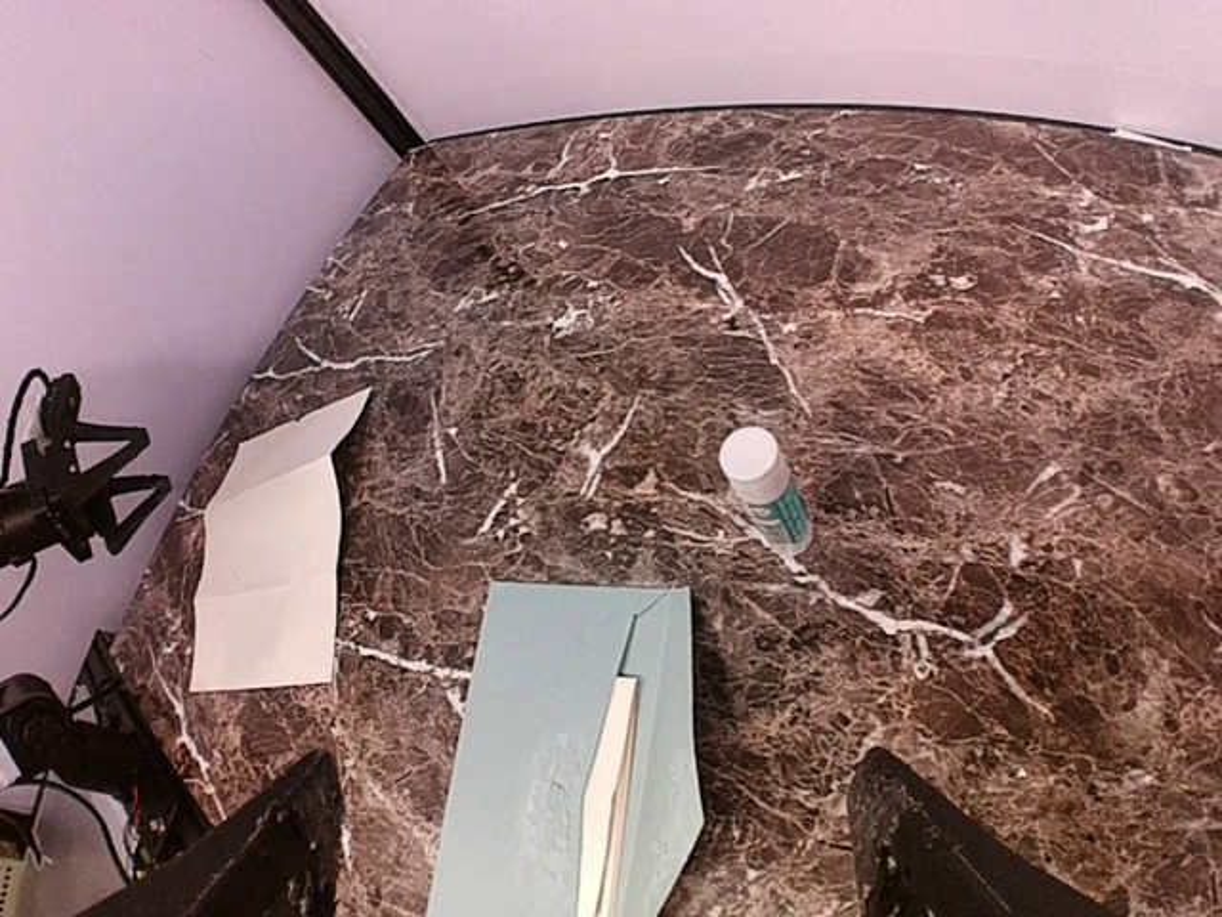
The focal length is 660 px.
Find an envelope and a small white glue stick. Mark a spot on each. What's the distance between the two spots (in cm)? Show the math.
Envelope: pixel (558, 644), depth ≈ 33.8 cm
Small white glue stick: pixel (753, 463), depth ≈ 24.2 cm
Offset across the image ≈ 12.5 cm
Depth offset = 33.8 − 24.2 = 9.6 cm
Straight-line distance = √(offset across the image² + depth offset²) = √(12.5² + 9.6²) = 15.8 cm
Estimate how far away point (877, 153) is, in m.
0.40
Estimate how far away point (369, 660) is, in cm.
39.4
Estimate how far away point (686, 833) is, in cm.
23.3
